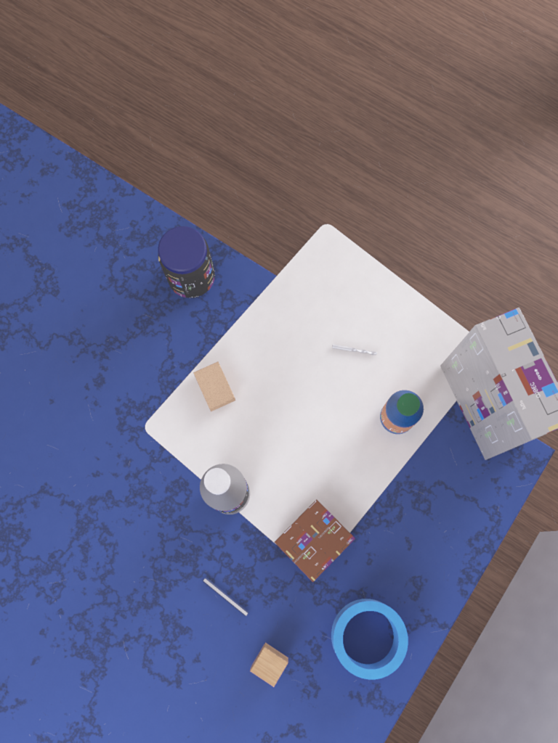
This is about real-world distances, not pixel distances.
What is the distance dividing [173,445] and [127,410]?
90mm

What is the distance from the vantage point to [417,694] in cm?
166.8

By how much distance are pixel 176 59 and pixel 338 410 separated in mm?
1297

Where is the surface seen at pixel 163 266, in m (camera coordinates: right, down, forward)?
(-0.168, -0.152, 1.101)

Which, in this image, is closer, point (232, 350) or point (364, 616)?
point (364, 616)

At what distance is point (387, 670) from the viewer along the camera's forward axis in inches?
40.32

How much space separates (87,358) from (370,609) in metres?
0.560

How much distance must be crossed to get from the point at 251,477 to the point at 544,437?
3.085 feet

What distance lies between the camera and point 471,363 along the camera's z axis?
1.025 meters

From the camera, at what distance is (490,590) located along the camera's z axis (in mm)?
1716

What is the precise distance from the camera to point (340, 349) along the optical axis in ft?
3.839

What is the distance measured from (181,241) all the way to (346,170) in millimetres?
972

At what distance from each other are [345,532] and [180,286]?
0.436 meters

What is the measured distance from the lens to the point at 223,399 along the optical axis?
113.7 cm

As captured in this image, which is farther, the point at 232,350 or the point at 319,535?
the point at 232,350

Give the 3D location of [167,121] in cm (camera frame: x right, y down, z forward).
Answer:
(-29.1, -65.3, 198.5)

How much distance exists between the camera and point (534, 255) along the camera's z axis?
1.896 m

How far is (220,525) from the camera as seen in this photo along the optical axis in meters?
1.115

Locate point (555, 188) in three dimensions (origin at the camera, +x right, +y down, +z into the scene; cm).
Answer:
(70.3, -46.7, 193.7)

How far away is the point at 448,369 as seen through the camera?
1.133 meters
